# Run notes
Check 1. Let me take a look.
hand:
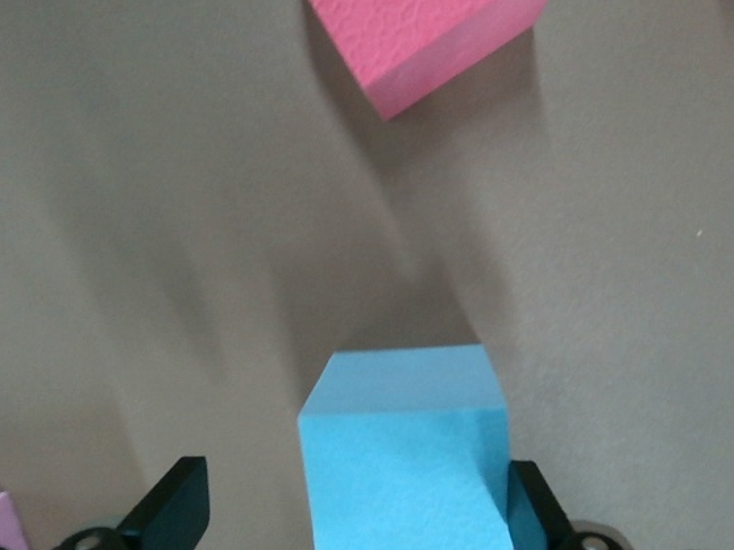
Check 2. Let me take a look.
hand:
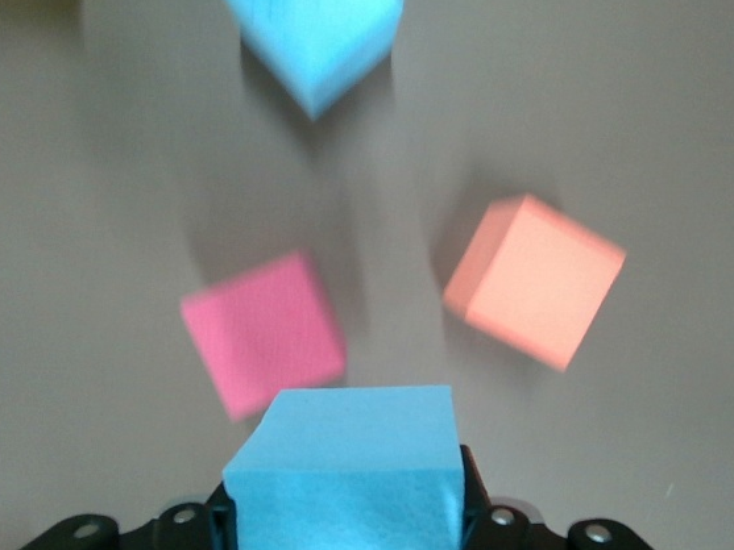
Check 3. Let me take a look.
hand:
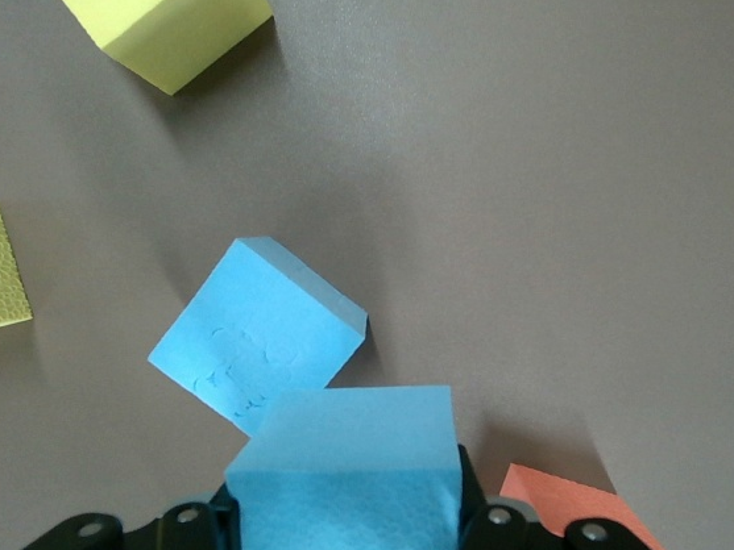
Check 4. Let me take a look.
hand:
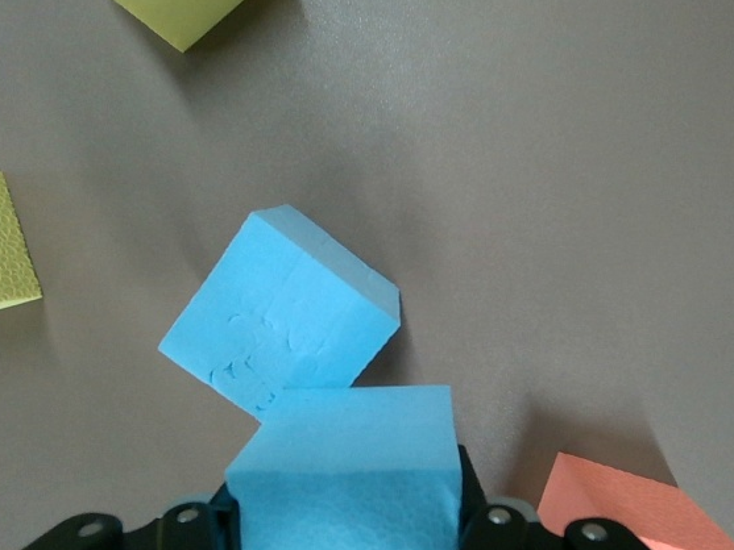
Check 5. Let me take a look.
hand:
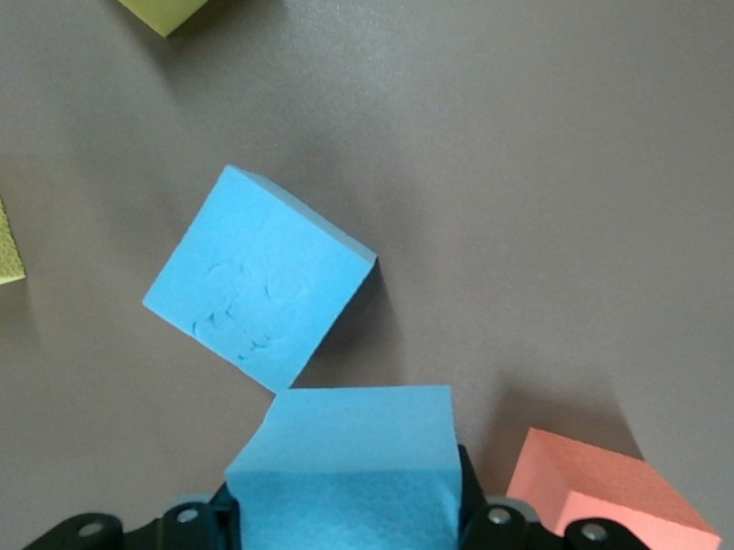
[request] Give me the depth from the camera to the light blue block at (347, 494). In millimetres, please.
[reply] 118 millimetres
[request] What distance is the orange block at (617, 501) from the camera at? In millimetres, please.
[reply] 184 millimetres
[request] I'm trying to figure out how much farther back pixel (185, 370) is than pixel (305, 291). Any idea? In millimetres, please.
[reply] 69 millimetres
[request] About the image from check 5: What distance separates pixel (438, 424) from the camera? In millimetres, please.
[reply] 140 millimetres
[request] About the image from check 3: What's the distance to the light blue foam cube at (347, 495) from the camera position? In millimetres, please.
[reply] 118 millimetres
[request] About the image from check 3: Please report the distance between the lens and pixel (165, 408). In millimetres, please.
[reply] 261 millimetres
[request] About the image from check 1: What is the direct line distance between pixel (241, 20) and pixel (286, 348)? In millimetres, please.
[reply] 122 millimetres
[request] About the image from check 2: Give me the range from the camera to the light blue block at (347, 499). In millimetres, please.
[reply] 115 millimetres
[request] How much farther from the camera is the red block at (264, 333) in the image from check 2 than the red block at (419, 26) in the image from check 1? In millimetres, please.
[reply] 117 millimetres
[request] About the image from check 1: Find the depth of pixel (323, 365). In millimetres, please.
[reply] 204 millimetres
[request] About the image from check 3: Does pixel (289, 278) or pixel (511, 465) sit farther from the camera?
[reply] pixel (511, 465)
